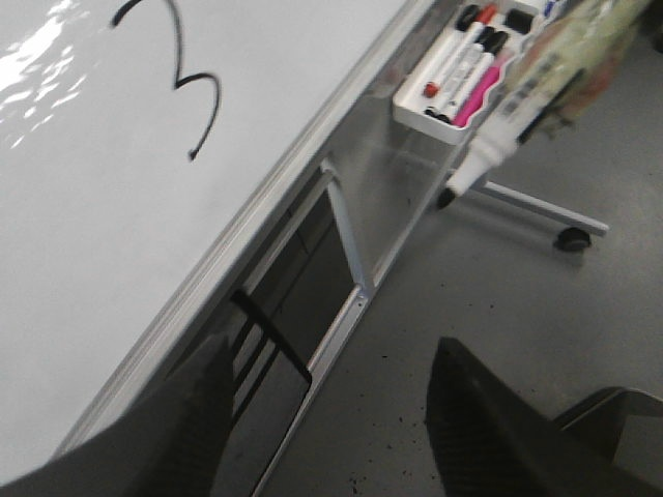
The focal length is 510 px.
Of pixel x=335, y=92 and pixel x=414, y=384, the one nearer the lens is pixel x=335, y=92.
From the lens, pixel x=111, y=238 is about 0.273 m away.
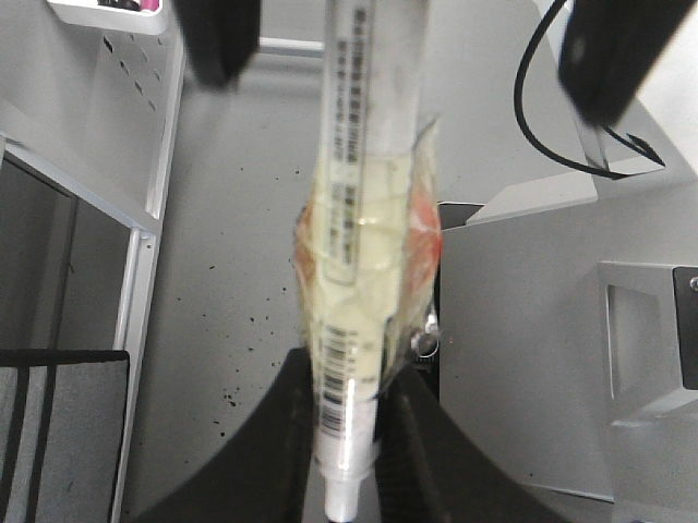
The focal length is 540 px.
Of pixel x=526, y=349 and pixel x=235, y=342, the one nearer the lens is pixel x=526, y=349.
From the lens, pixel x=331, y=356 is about 0.097 m away.
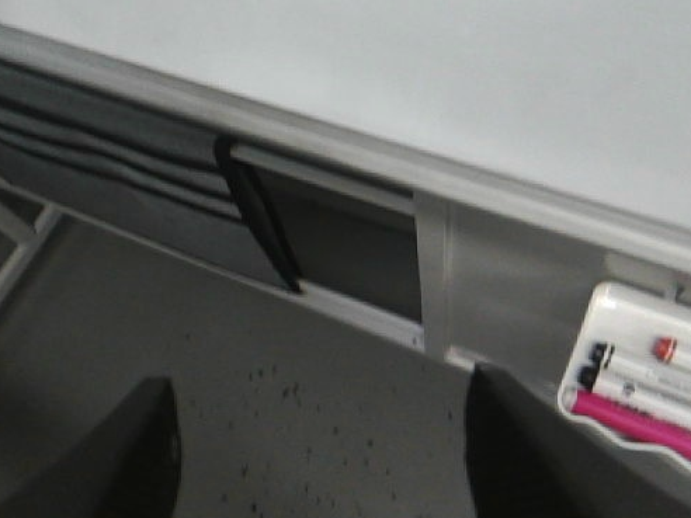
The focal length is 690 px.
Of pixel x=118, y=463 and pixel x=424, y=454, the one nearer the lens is pixel x=118, y=463.
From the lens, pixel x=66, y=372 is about 1.203 m away.
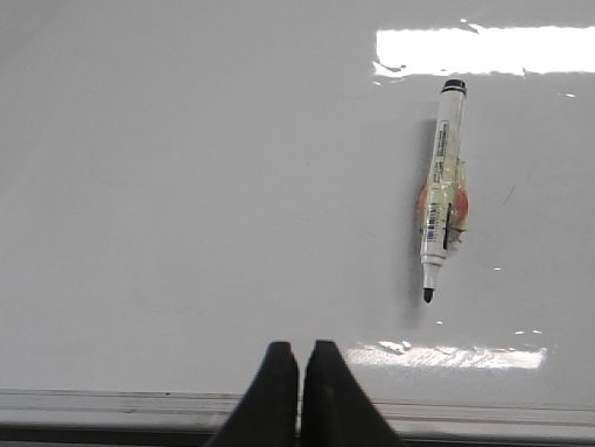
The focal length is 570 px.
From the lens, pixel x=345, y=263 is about 0.351 m away.
